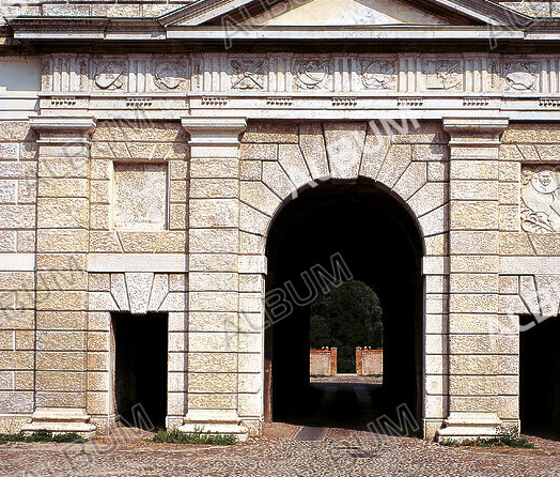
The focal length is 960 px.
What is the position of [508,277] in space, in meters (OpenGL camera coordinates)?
(3.52, -0.61, -14.72)

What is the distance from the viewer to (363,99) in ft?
48.6

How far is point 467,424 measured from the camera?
47.3 feet

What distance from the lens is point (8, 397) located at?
15.5m

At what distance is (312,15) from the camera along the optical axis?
14.8m

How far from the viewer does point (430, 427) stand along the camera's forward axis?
579 inches

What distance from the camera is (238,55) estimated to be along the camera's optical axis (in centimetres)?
1496

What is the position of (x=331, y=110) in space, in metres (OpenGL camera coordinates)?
(0.80, 1.99, -14.88)

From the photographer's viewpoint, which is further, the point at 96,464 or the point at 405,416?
the point at 405,416

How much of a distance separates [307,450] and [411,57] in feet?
20.1

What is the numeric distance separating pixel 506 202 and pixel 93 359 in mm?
6843

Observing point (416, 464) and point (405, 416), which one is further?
point (405, 416)

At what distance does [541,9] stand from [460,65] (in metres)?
1.58

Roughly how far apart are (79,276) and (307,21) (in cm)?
529

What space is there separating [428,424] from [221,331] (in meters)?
3.43

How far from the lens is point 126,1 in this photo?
15.2m

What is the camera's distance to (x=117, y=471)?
12.6m

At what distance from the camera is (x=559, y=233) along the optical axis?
48.5 feet

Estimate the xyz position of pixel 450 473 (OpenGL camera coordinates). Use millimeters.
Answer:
(2165, -2963, -12333)

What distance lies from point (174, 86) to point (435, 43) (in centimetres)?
414
